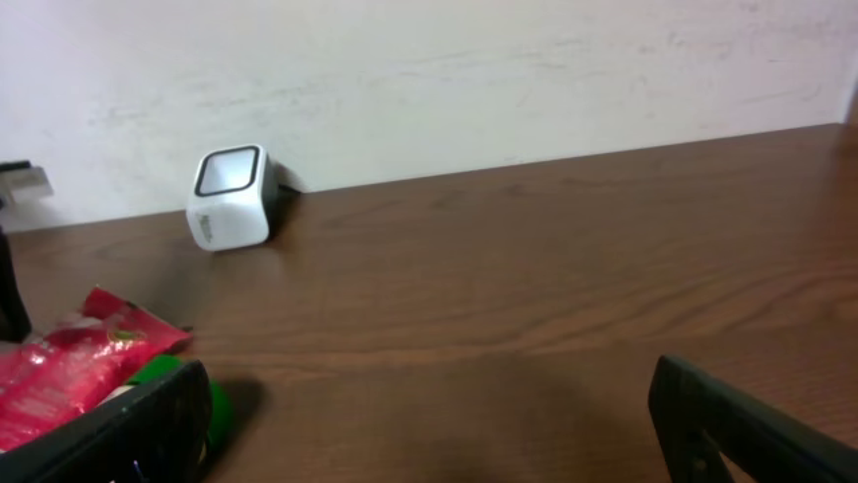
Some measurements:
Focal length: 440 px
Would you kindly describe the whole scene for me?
A brown wood-grain surface stretches across the view, with a pale, scuffed wall behind it. A small white and grey boxy object sits near the wall, while a shiny wrapper and a green object are grouped at the left. Two dark gripper fingers show at the lower edges of the photo.
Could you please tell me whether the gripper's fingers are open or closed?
The gripper's fingers are open, with a wide gap between them.
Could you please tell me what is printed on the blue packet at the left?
The packet at the left is pinkish-red rather than blue, and its print isn't clear enough to read.
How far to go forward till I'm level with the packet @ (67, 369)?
The along-axis distance from the fingertips to the packet @ (67, 369) works out to 16.8cm.
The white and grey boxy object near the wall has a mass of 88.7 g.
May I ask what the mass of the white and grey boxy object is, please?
The white and grey boxy object has a mass of 88.7 g.
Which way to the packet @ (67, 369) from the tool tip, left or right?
In the photo, the packet @ (67, 369) is found to the left of the gripper.
